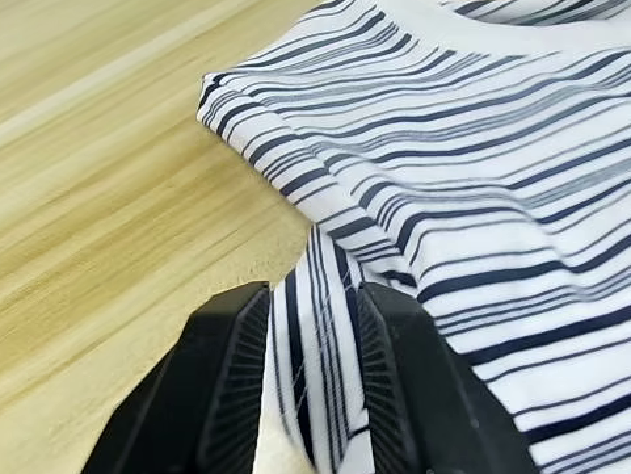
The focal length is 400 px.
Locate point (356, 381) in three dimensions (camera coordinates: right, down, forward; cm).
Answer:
(1.1, 4.1, 10.8)

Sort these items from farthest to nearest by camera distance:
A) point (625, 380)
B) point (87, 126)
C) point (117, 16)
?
point (117, 16) → point (87, 126) → point (625, 380)

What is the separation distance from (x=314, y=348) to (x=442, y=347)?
54mm

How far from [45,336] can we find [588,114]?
213 millimetres

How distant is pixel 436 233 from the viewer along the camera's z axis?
0.13m

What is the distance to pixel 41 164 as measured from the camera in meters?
0.20

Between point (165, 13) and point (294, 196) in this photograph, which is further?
point (165, 13)

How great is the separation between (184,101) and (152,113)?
0.02 metres

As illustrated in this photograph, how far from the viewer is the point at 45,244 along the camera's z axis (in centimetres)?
16.7

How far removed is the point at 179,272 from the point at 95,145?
9.4cm

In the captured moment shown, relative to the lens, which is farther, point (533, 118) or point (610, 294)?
point (533, 118)

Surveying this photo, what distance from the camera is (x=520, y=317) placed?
111 mm

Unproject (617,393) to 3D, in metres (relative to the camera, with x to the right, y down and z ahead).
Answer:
(0.080, 0.041, 0.100)

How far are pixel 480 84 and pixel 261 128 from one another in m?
0.09

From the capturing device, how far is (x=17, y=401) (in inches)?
5.03

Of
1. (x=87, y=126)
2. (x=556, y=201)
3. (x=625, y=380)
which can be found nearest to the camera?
(x=625, y=380)

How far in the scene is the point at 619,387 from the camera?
0.330 ft

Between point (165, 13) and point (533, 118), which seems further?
point (165, 13)

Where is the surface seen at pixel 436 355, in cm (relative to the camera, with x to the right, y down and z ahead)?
(2.0, 2.0, 6.4)

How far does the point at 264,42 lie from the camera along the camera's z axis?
0.23 m

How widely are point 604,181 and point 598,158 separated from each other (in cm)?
1.0

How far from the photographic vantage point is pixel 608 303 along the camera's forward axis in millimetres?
113

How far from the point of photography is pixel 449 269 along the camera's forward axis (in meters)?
0.12
